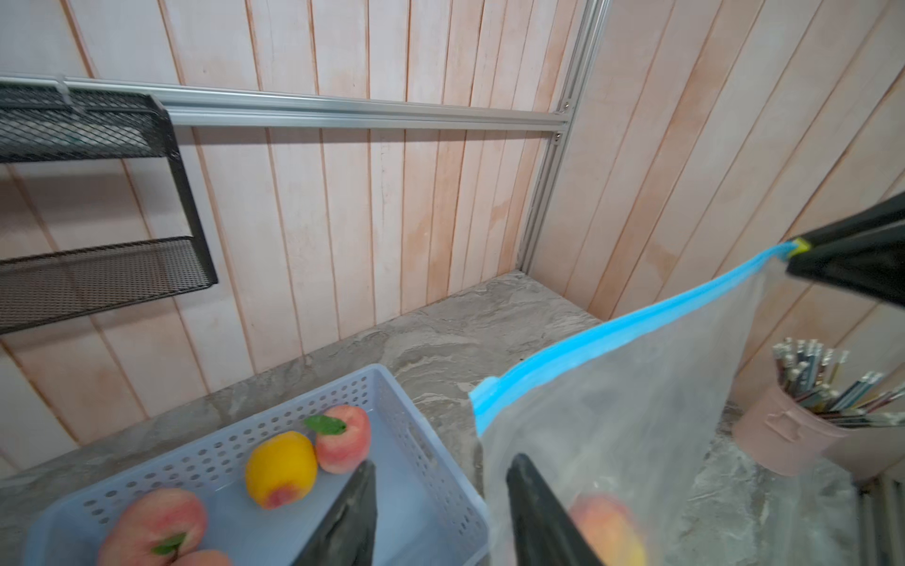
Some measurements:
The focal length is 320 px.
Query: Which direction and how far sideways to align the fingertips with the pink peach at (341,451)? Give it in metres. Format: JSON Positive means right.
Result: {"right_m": -0.122}
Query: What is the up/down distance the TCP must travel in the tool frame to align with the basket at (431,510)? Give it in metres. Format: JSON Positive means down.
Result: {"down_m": 0.313}
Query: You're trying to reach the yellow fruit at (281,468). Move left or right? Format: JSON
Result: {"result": "left"}
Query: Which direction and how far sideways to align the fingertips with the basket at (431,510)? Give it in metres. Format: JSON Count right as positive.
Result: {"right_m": -0.015}
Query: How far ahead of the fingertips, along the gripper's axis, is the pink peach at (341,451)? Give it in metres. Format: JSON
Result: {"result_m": 0.192}
